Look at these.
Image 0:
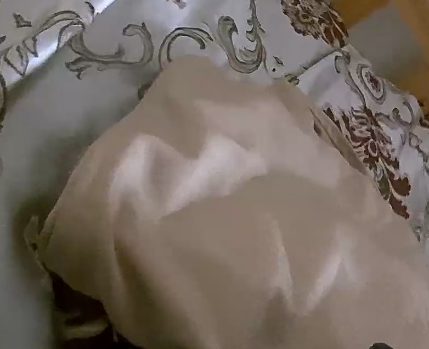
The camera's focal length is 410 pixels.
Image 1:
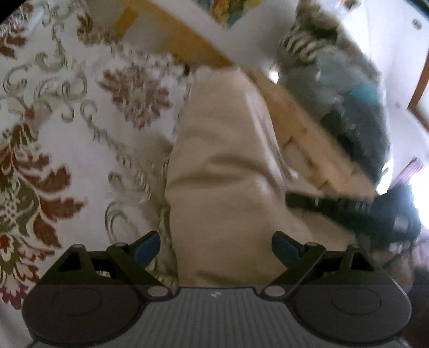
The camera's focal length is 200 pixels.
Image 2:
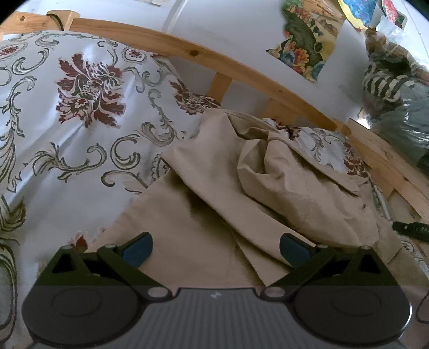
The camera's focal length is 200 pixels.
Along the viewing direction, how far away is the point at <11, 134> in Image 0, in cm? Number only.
16.0
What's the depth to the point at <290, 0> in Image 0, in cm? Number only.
47.8
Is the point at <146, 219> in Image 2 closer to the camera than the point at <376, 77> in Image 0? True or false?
true
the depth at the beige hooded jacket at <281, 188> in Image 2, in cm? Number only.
25.5
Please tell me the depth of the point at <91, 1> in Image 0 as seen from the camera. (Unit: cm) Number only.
20.2
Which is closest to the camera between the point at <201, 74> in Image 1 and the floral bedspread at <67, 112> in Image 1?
floral bedspread at <67, 112> in Image 1
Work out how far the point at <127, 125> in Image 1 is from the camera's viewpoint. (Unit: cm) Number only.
27.6
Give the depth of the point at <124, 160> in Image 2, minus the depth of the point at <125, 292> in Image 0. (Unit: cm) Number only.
11.6
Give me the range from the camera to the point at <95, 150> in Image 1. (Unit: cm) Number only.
19.7
